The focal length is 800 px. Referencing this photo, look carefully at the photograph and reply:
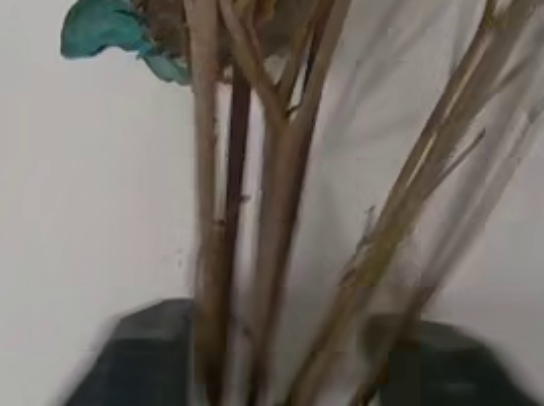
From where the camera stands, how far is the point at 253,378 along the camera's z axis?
0.306ft

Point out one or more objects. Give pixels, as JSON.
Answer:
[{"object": "small turquoise tie", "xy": [110, 23]}]

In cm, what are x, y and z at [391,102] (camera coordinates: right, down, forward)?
(1.7, -1.4, 11.6)

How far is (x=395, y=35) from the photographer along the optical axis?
0.118 m

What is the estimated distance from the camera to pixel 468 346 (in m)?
0.087

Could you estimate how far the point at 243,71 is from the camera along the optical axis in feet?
0.312

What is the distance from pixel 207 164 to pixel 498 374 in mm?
42

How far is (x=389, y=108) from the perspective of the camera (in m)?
0.116

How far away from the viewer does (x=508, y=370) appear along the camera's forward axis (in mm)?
85

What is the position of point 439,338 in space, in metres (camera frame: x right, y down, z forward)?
(0.018, 0.015, 0.088)

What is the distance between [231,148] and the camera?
9.9 cm

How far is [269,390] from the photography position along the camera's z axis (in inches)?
3.73
